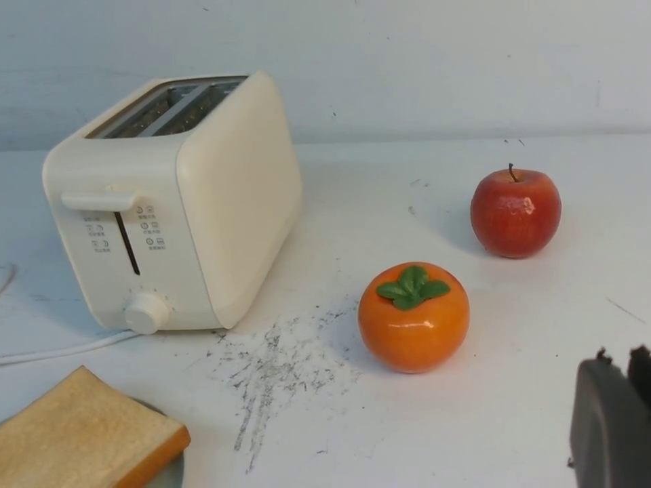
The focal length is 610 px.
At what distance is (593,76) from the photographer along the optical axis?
73.0 cm

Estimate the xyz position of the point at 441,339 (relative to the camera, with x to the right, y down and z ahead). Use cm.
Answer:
(8.0, 6.7, 42.0)

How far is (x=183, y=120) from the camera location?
51.9cm

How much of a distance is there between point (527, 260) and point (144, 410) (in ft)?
1.127

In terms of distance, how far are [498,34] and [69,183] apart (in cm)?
52.2

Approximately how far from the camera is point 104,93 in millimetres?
965

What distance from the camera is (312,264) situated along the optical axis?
0.607 metres

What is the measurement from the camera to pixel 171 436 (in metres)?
0.391

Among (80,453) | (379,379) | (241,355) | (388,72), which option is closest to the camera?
(80,453)

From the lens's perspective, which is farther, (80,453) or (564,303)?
(564,303)

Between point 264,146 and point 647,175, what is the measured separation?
0.412 metres

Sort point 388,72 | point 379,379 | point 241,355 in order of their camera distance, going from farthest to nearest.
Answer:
point 388,72
point 241,355
point 379,379

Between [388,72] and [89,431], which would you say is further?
[388,72]

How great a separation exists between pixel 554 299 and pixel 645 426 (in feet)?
1.427

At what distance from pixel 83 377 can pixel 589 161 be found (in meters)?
0.567

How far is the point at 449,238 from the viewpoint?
0.604 meters

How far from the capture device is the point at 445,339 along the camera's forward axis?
16.58 inches

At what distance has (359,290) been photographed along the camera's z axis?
55.4cm

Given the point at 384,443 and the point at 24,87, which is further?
the point at 24,87

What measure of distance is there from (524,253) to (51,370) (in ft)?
1.367

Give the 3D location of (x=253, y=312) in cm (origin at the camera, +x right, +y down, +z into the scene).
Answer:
(-6.4, 6.1, 55.6)

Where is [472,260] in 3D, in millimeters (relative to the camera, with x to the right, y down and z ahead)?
(137, 15, 563)

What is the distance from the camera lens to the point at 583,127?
2.511 feet
